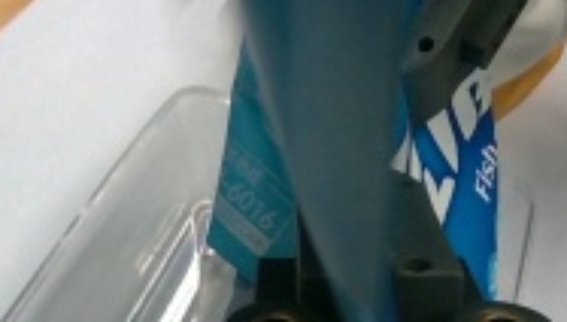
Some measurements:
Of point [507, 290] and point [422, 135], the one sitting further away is point [507, 290].
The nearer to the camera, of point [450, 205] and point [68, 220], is point [450, 205].
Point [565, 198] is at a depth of 36.2 centimetres.
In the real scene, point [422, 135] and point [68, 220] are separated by 24.0 centimetres, point to point.
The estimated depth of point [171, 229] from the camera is 33.7 centimetres.
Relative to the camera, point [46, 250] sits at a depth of 32.9 centimetres.
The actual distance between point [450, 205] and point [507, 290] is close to 18.7 centimetres.
